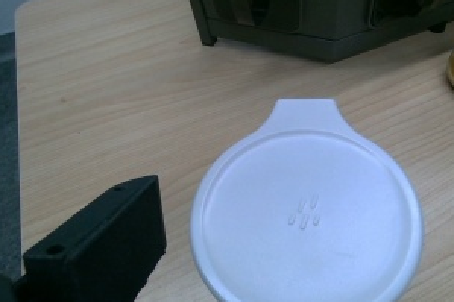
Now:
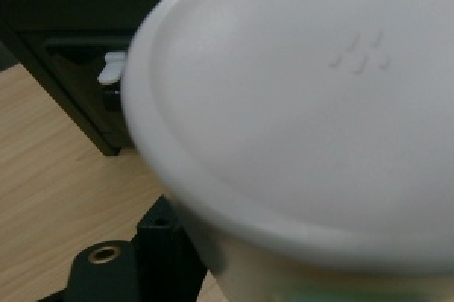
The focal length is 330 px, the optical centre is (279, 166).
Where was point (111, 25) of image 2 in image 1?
out of view
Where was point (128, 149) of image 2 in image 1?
[221, 44]
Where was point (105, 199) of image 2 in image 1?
[195, 74]
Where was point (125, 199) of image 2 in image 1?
[210, 77]
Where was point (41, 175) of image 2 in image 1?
[152, 48]
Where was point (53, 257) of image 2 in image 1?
[149, 103]
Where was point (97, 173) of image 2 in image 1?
[194, 55]
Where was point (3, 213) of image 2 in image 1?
[120, 67]
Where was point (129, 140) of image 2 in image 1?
[225, 33]
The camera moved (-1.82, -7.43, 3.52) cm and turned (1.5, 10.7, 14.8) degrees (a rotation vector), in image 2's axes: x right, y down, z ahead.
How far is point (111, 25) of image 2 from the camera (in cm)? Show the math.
In image 1: out of view, so can't triangulate
Estimated depth ≈ 17.3 cm
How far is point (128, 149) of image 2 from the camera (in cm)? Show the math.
In image 1: (221, 44)
Lens distortion: small
Without the rotation = (221, 44) rotated by (-1.5, -10.7, -14.8) degrees = (126, 74)
Disparity in y = 74 - 149 = -75 px
Pixels from centre = 74 - 166 = -92 px
Depth = (focal length × move down - pixels from centre × move ahead) / disparity = (330 × (-7.43) - (-92) × 3.52) / (-75) = (-2451.9 - (-323.84)) / (-75) = -2128.06 / (-75) = 28.4 cm
